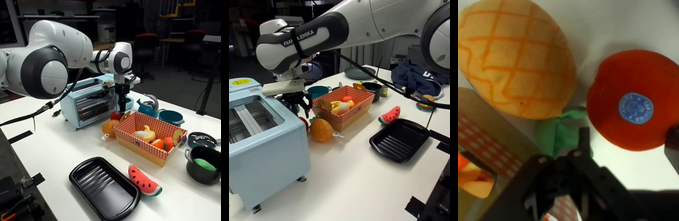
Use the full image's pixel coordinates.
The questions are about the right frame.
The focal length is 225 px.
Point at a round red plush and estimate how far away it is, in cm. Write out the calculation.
Location: (639, 101)
Opposite edges: (614, 144), (659, 54)
Apparent span = sqrt((659 - 614)^2 + (144 - 54)^2) = 101 px
Physical span: about 7.5 cm
Distance from the camera = focal length * physical span / apparent span = 225 * 7.5 / 101 = 16.7 cm
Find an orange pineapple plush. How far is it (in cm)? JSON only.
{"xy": [513, 58], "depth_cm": 14.7}
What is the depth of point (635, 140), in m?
0.164
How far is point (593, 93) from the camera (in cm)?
17.1
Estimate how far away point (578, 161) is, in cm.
11.6
